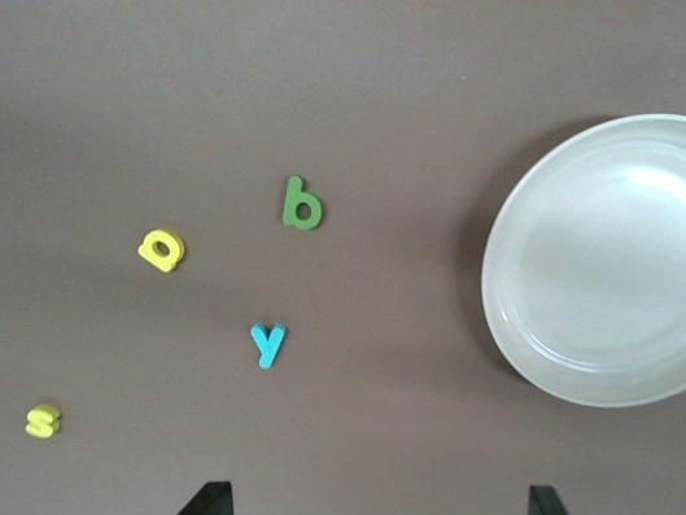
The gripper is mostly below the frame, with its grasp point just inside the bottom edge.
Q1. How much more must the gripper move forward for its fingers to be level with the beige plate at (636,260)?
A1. 188 mm

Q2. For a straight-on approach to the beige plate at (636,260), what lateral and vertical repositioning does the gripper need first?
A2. 162 mm right, 75 mm up

